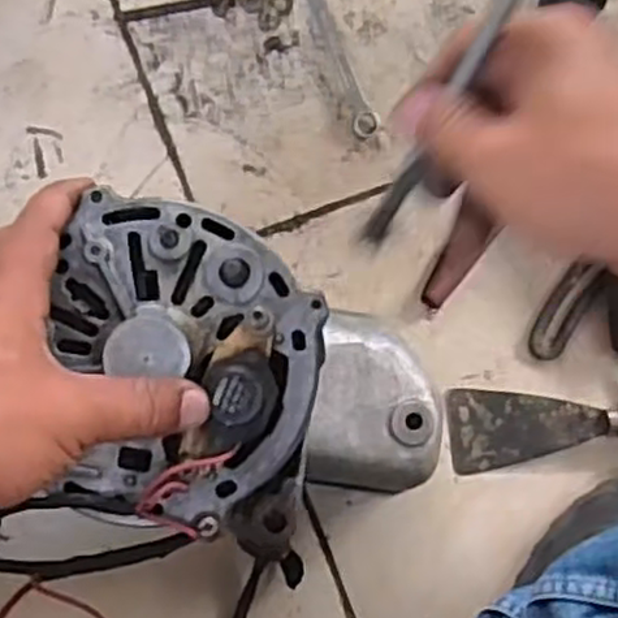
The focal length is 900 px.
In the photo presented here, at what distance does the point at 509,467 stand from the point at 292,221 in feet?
0.756

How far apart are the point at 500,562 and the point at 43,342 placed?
15.78 inches

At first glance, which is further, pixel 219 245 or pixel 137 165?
pixel 137 165

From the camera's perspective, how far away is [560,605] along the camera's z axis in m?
0.452

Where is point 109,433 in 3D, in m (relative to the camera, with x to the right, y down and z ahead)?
(-0.073, 0.046, 0.334)

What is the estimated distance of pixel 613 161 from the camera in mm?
274

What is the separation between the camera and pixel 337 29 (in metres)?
0.646

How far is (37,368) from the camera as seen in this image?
0.326m

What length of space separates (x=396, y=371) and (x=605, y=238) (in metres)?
0.282

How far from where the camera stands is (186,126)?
634 mm

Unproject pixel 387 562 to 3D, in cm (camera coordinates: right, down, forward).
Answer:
(5.4, 17.5, 61.7)

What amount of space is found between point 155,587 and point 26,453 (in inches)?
12.53

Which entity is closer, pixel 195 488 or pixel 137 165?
pixel 195 488

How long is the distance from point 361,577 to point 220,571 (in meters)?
0.096

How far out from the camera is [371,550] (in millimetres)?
616

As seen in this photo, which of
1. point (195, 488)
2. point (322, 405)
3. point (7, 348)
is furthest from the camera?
point (322, 405)

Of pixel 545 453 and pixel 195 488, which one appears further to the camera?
pixel 545 453

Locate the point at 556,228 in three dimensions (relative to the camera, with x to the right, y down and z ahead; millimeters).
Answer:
(80, -26, 289)

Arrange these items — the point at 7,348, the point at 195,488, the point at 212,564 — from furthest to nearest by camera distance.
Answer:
the point at 212,564 > the point at 195,488 > the point at 7,348

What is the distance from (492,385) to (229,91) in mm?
275

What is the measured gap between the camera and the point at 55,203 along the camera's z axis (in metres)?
0.375

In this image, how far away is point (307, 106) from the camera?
64.4cm

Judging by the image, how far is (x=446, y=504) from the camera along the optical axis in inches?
24.52
